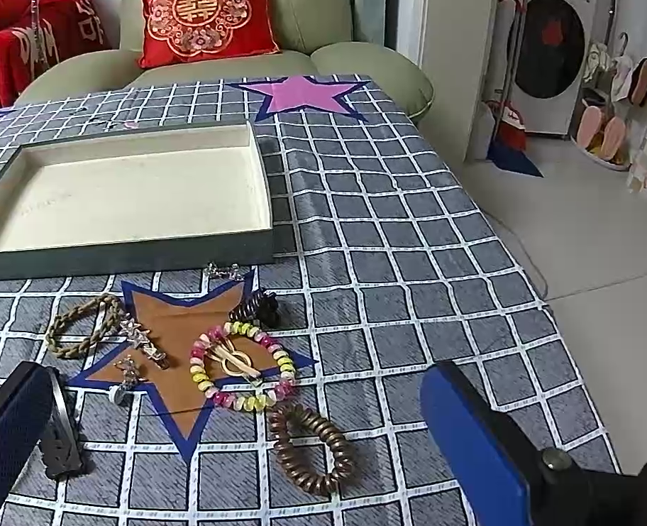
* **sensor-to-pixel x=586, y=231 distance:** 1470 mm
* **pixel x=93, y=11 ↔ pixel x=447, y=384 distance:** 1949 mm
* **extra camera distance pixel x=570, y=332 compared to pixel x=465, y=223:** 683 mm
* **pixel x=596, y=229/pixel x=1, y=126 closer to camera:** pixel x=1, y=126
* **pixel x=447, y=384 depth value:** 100 mm
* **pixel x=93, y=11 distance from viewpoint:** 1414 mm
